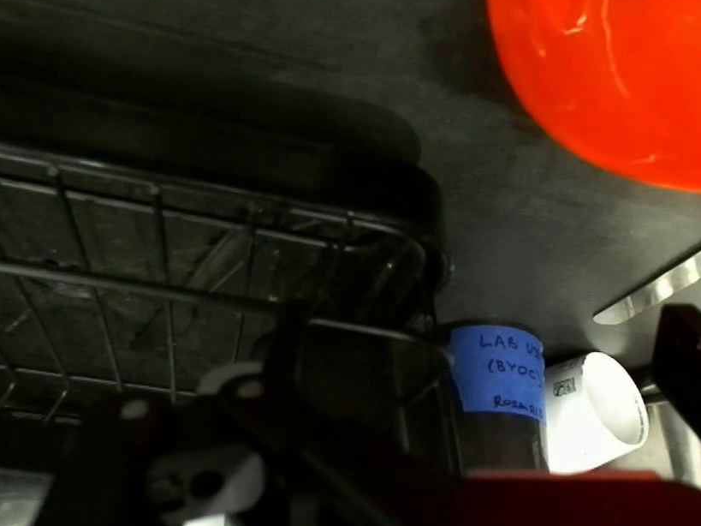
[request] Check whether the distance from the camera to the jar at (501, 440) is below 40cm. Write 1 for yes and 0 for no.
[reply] 1
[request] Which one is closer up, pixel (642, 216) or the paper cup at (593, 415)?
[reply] pixel (642, 216)
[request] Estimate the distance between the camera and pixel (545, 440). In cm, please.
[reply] 31.0
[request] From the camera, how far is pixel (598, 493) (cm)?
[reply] 9.0
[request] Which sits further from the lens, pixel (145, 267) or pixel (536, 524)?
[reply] pixel (145, 267)
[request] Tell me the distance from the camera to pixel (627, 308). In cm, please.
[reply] 30.4
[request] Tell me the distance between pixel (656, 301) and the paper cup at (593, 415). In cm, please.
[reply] 7.0
